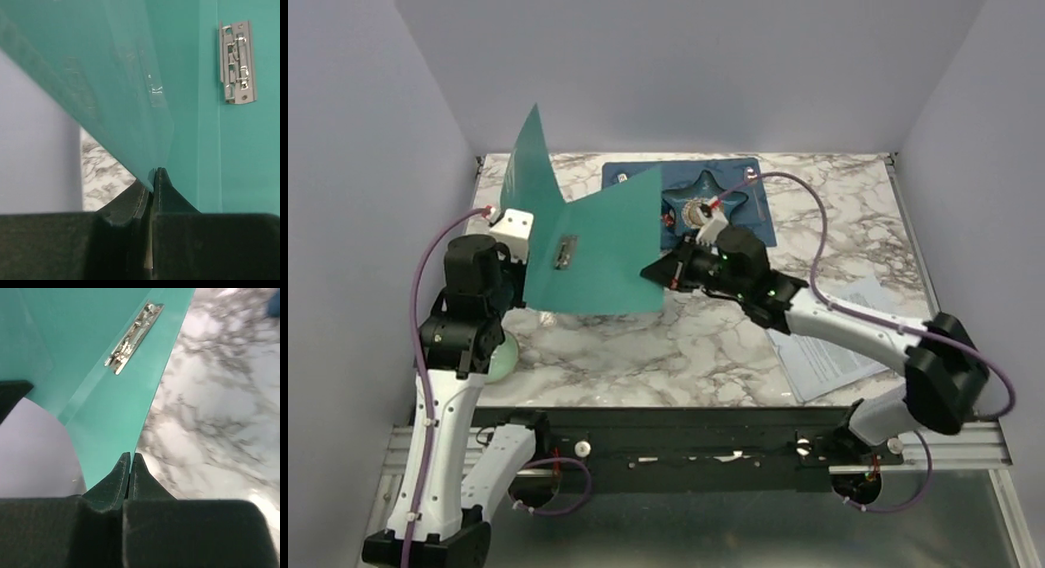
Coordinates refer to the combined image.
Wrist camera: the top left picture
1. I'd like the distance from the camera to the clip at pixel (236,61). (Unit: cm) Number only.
21
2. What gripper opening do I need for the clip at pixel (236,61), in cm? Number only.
3
